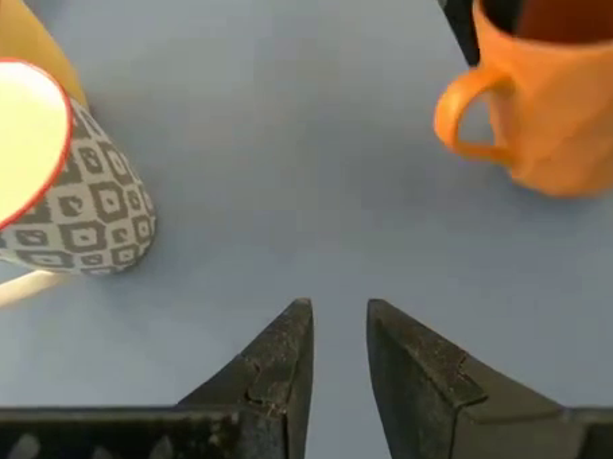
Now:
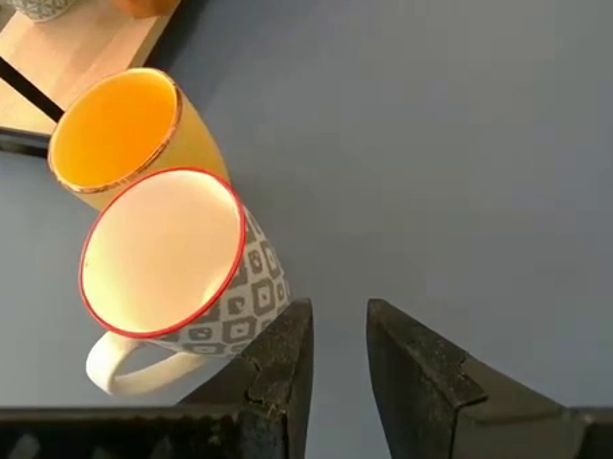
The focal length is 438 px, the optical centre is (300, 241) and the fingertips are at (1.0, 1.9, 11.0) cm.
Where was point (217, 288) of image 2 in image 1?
[42, 185]
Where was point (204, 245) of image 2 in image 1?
[26, 145]
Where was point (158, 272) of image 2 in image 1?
out of view
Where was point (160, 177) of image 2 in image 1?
out of view
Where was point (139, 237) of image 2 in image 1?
out of view
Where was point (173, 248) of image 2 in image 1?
out of view
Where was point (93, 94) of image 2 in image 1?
out of view
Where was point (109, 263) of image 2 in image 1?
out of view
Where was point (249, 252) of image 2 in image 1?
[81, 148]
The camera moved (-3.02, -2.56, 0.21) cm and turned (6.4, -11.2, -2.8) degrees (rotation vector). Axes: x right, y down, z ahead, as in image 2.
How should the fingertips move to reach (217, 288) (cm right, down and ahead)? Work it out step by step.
In image 1: (42, 185)
Lens distortion: small
With the camera's turn undone = (42, 185) rotated by (-6.4, 11.2, 2.8) degrees = (150, 228)
Disparity in x = 150 − 217 = -67 px
Pixels from centre = 150 − 300 = -150 px
Depth = (focal length × move right − pixels from centre × move ahead) / disparity = (438 × (-3.02) − (-150) × 0.21) / (-67) = (-1322.76 − (-31.5)) / (-67) = -1291.26 / (-67) = 19.3 cm
Right of the camera = (x − centre x) × depth / focal length = (217 − 300) × 19.3 / 438 = -3.7 cm
Down from the camera = (y − centre y) × depth / focal length = (288 − 241) × 19.3 / 438 = 2.1 cm
Offset = (right, down, depth) − fingertips = (-3.7, 2.1, 19.3) − (1.0, 1.9, 11.0) = (-4.7, 0.2, 8.3) cm
Between the fingers? no
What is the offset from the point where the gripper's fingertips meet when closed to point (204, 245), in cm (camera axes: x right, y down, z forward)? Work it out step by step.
In image 1: (26, 145)
Lens distortion: small
With the camera's turn undone = (26, 145) rotated by (-6.4, 11.2, 2.8) degrees = (140, 192)
Disparity in x = 140 − 204 = -64 px
Pixels from centre = 140 − 300 = -160 px
Depth = (focal length × move right − pixels from centre × move ahead) / disparity = (438 × (-3.02) − (-160) × 0.21) / (-64) = (-1322.76 − (-33.6)) / (-64) = -1289.16 / (-64) = 20.1 cm
Right of the camera = (x − centre x) × depth / focal length = (204 − 300) × 20.1 / 438 = -4.4 cm
Down from the camera = (y − centre y) × depth / focal length = (245 − 241) × 20.1 / 438 = 0.2 cm
Offset = (right, down, depth) − fingertips = (-4.4, 0.2, 20.1) − (1.0, 1.9, 11.0) = (-5.4, -1.7, 9.1) cm
Between the fingers? no
